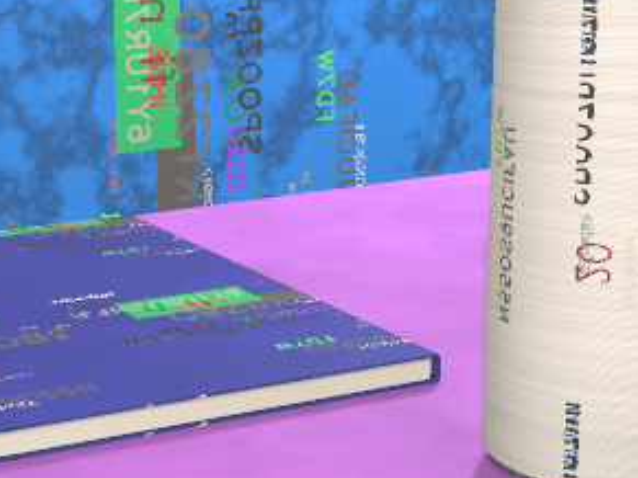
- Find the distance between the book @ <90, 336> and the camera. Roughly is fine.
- About 49 centimeters
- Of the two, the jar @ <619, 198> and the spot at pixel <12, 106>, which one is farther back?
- The spot at pixel <12, 106>
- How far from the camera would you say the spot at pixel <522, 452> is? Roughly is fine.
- About 39 centimeters
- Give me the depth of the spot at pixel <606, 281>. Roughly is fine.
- About 37 centimeters
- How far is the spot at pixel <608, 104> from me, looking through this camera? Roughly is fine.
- About 36 centimeters
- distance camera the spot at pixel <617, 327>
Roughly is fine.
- About 37 centimeters
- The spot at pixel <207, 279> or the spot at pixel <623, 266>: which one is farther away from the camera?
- The spot at pixel <207, 279>
